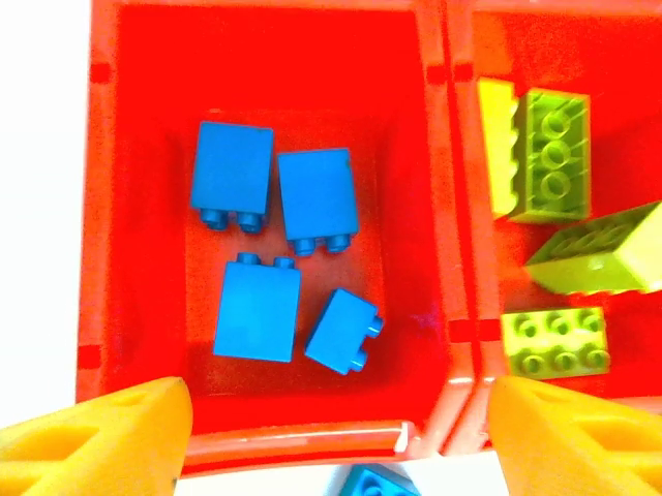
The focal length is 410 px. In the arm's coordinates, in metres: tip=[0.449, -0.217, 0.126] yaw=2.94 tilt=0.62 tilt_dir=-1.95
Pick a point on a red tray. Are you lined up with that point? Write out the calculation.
Red tray: pixel (350, 74)
Where the gripper would land if lowered vertically: (315, 361)
Error right in the image: about 0.016 m
Error up in the image: about 0.125 m
Image right, in the arm's axes = (cos(yaw), sin(yaw)) = (cos(2.94), sin(2.94)) = (-0.980, 0.200)
Image up, in the arm's axes = (-sin(yaw), cos(yaw)) = (-0.200, -0.980)
Move = error right * image right + error up * image up = 0.016 * (-0.980, 0.200) + 0.125 * (-0.200, -0.980) = (-0.041, -0.119) m
Goal = tip + move = (0.449, -0.217) + (-0.041, -0.119) = (0.408, -0.336) m
Length of the move = sqrt((-0.041)^2 + (-0.119)^2) = 0.126 m
Lined up (within 0.02 m)? 0.126 >= 0.02, so no
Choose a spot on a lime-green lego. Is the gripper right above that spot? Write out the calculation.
Lime-green lego: pixel (548, 343)
Where the gripper would land if lowered vertically: (315, 361)
Error right in the image: about 0.109 m
Error up in the image: about 0.004 m
Image right, in the arm's axes = (cos(yaw), sin(yaw)) = (cos(2.94), sin(2.94)) = (-0.980, 0.200)
Image up, in the arm's axes = (-sin(yaw), cos(yaw)) = (-0.200, -0.980)
Move = error right * image right + error up * image up = 0.109 * (-0.980, 0.200) + 0.004 * (-0.200, -0.980) = (-0.108, 0.018) m
Goal = tip + move = (0.449, -0.217) + (-0.108, 0.018) = (0.341, -0.199) m
Length of the move = sqrt((-0.108)^2 + 0.018^2) = 0.109 m
Lined up (within 0.02 m)? 0.109 >= 0.02, so no
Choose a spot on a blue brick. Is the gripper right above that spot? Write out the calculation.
Blue brick: pixel (256, 326)
Where the gripper would land if lowered vertically: (315, 361)
Error right in the image: about -0.025 m
Error up in the image: about 0.015 m
Image right, in the arm's axes = (cos(yaw), sin(yaw)) = (cos(2.94), sin(2.94)) = (-0.980, 0.200)
Image up, in the arm's axes = (-sin(yaw), cos(yaw)) = (-0.200, -0.980)
Move = error right * image right + error up * image up = -0.025 * (-0.980, 0.200) + 0.015 * (-0.200, -0.980) = (0.022, -0.020) m
Goal = tip + move = (0.449, -0.217) + (0.022, -0.020) = (0.471, -0.237) m
Length of the move = sqrt(0.022^2 + (-0.020)^2) = 0.030 m
Lined up (within 0.02 m)? 0.030 >= 0.02, so no
